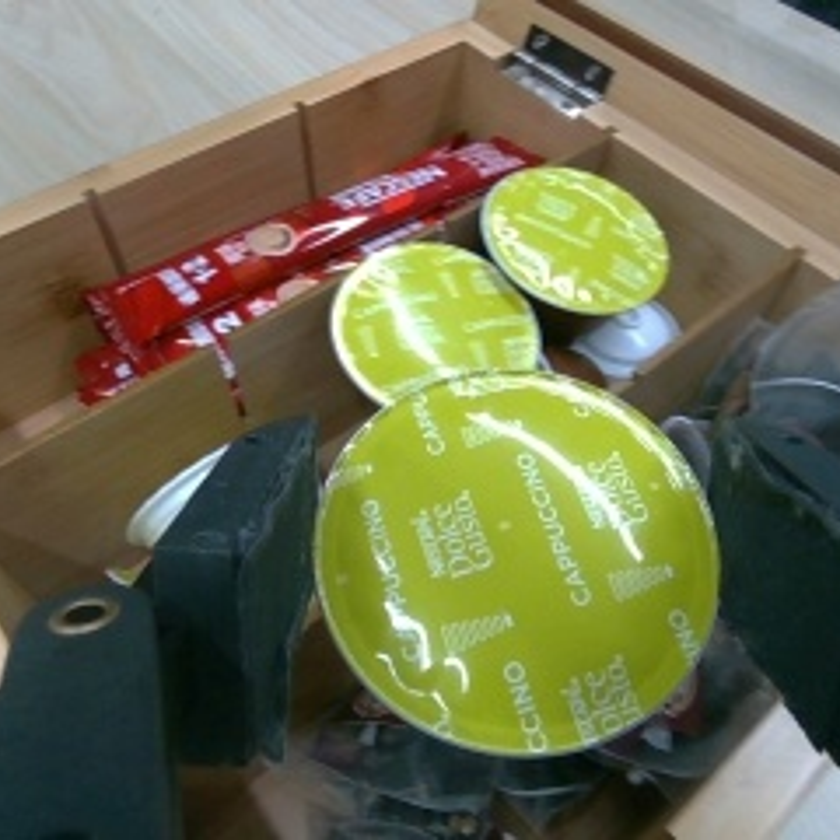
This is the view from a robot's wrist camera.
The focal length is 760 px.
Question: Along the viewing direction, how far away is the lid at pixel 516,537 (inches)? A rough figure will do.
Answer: Looks like 3 in.

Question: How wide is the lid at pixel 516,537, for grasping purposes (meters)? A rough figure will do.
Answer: Something like 0.04 m.

